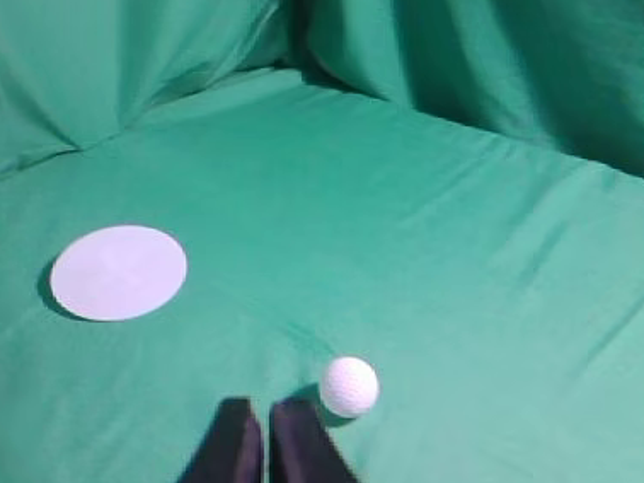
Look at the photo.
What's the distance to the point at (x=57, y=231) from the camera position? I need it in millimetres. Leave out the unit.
811
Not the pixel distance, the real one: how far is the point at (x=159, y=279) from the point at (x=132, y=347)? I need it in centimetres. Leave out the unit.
9
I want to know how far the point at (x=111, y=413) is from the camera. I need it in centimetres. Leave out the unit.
60
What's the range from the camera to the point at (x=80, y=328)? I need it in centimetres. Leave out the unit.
68
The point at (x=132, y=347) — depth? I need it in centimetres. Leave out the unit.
66
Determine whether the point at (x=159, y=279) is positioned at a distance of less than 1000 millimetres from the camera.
yep
